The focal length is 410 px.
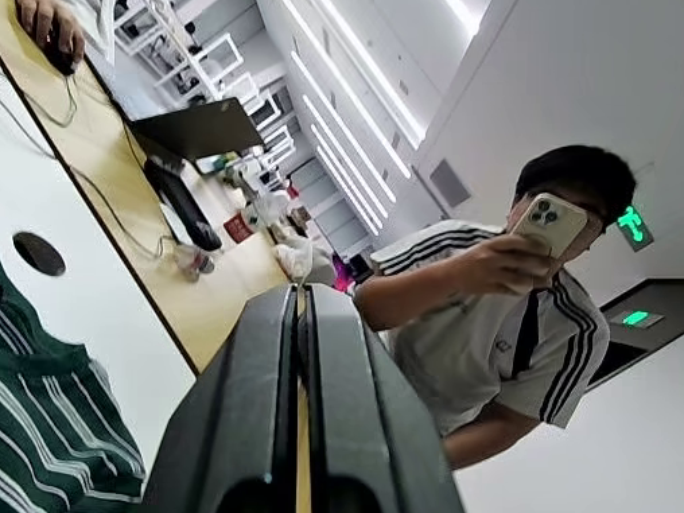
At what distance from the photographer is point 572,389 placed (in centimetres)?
92.3

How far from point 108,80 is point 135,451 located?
2.773 feet

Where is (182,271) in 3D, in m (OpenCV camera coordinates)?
(-0.245, 0.023, 0.609)

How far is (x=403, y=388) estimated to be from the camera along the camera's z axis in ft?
0.217

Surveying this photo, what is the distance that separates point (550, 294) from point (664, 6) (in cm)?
163.3

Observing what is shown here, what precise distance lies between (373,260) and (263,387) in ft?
3.029

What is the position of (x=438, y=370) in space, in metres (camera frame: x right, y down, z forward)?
(0.229, 0.275, 0.994)

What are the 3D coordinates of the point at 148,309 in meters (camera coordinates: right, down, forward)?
(-0.218, 0.059, 0.442)

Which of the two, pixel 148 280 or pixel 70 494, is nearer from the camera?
pixel 70 494

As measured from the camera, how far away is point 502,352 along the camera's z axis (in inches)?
37.98

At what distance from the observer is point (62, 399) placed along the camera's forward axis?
0.264m

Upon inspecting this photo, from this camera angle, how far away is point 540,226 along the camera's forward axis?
66.1 centimetres

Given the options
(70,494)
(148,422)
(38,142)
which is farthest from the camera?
(38,142)

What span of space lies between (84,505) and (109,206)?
38.5cm

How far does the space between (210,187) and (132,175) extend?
550mm

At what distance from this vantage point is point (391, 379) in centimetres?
6.7

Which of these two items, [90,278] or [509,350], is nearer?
[90,278]

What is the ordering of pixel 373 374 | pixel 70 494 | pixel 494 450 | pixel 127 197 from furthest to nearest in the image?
pixel 494 450 → pixel 127 197 → pixel 70 494 → pixel 373 374

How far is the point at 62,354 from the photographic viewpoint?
0.931 feet

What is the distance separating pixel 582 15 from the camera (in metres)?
2.156

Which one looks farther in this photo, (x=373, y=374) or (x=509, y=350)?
(x=509, y=350)

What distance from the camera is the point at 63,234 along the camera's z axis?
38.0 cm

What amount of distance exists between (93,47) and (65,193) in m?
0.718
